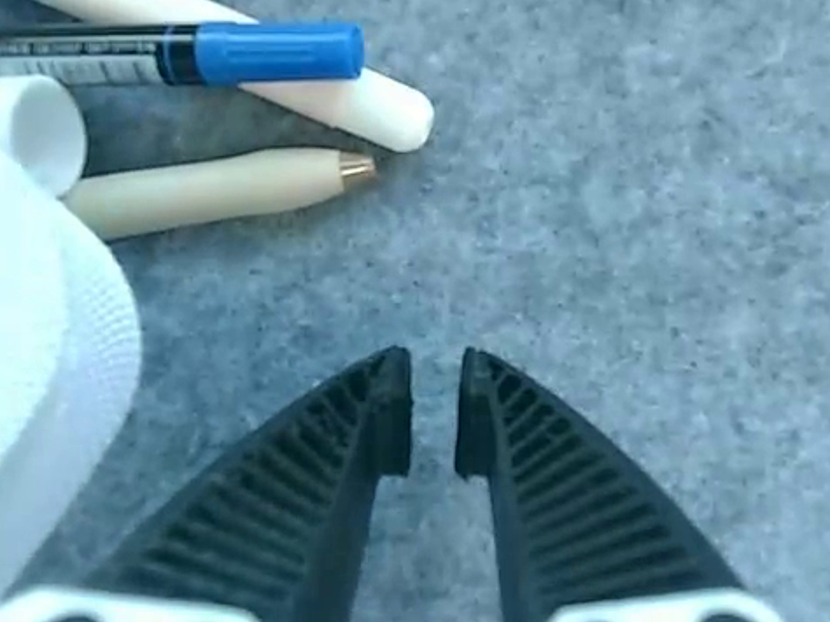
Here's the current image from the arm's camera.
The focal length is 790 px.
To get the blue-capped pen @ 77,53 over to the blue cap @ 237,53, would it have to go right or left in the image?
right
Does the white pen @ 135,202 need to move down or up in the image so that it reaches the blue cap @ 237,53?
up
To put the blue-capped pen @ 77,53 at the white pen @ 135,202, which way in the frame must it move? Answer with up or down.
down
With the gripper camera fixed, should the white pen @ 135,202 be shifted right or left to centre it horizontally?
right
